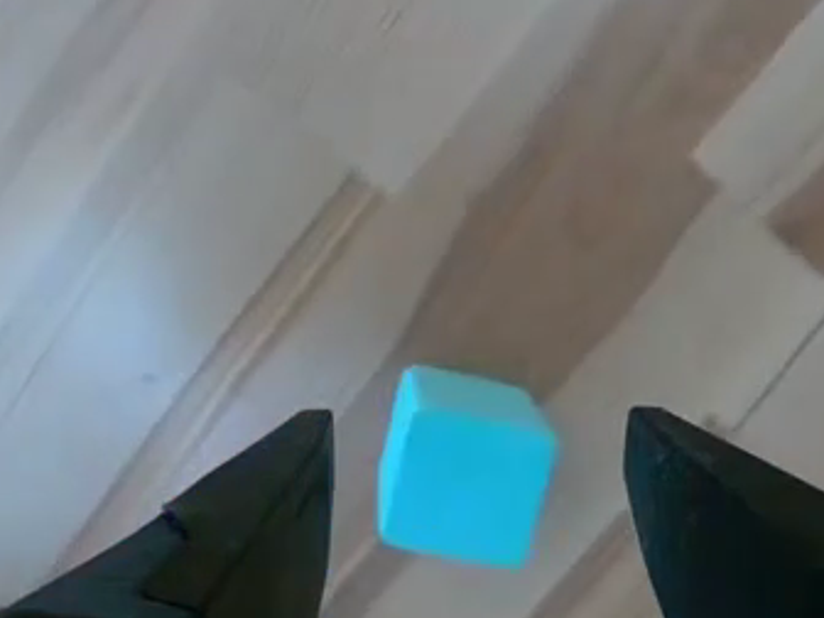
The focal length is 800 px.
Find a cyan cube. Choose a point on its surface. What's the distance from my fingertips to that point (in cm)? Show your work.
Where the fingertips would meet: at (490, 449), depth ≈ 11.0 cm
Cyan cube: at (464, 464), depth ≈ 15.1 cm
Forward = object depth - fingertip depth = 15.1 - 11.0 = 4.1 cm
Right of the fingertips ≈ -0.1 cm
Down from the fingertips ≈ 1.0 cm
Straight-line distance = √(forward² + right² + down²) = √(4.1² + (-0.1)² + 1.0²) = 4.2 cm
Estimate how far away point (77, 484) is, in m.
0.179
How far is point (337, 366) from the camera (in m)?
0.178
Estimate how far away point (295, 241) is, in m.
0.172
